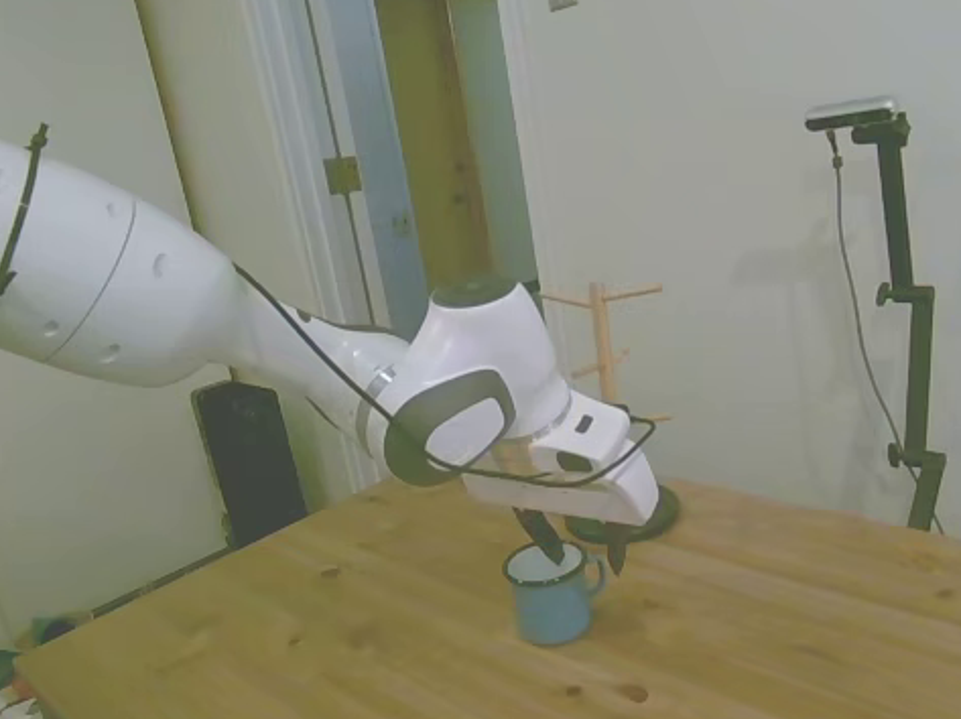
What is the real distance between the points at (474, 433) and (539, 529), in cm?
22.6
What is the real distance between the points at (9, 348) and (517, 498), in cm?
44.2
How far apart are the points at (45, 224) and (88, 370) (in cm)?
9.0
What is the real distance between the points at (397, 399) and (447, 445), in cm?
5.2
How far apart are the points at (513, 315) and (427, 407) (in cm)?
9.8
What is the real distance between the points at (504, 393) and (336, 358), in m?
0.150
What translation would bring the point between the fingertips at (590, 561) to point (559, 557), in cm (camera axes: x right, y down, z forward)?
-3.2, -0.3, 0.6
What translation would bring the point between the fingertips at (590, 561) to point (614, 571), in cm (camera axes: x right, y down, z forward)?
2.5, 0.2, -2.9
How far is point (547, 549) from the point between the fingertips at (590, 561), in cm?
4.6
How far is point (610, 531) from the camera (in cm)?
76.0
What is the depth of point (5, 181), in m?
0.404
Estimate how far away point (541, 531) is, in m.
0.807
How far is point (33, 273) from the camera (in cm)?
40.9
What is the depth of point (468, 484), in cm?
79.4
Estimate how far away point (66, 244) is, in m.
0.417
